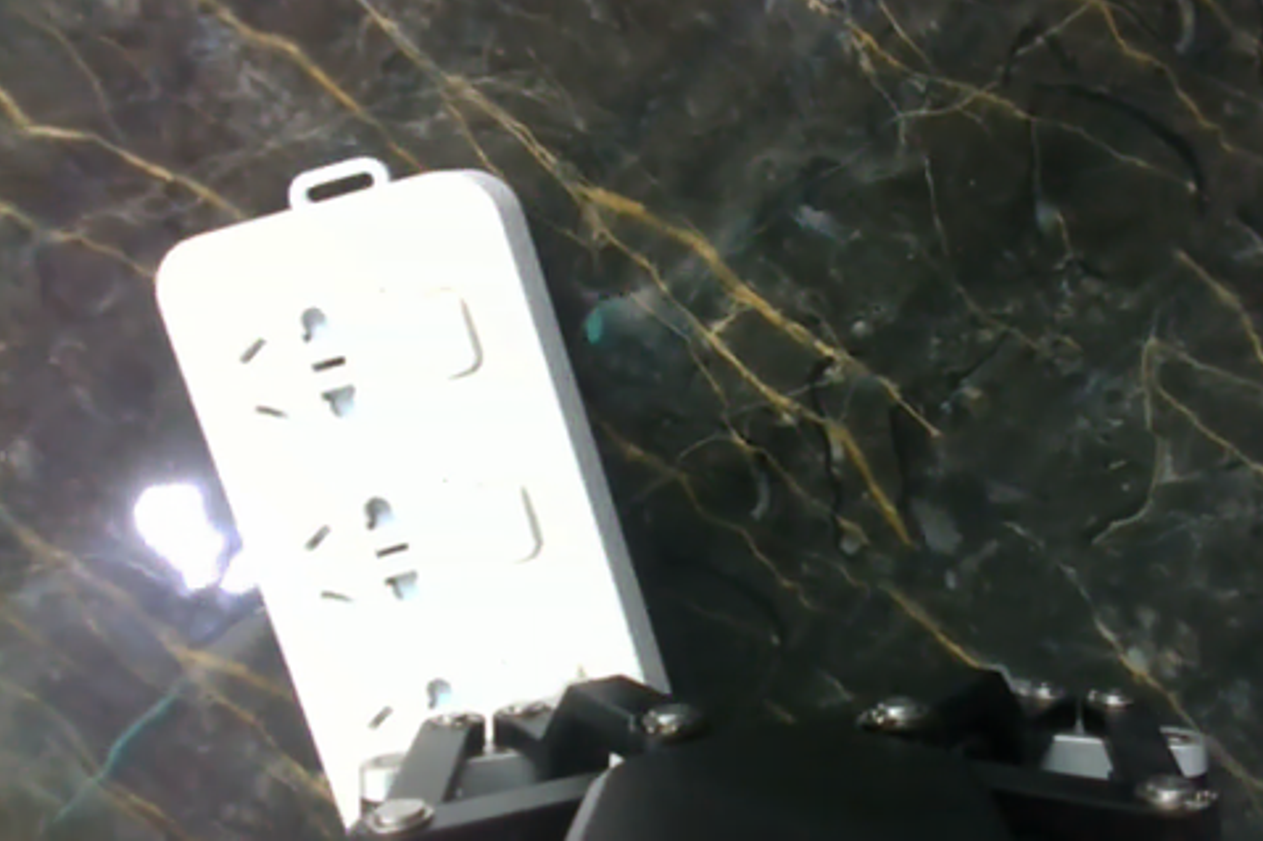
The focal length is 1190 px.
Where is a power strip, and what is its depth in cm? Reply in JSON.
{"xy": [367, 344], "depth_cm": 24.9}
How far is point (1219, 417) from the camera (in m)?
0.287
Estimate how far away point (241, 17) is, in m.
0.269
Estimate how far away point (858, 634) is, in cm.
29.2
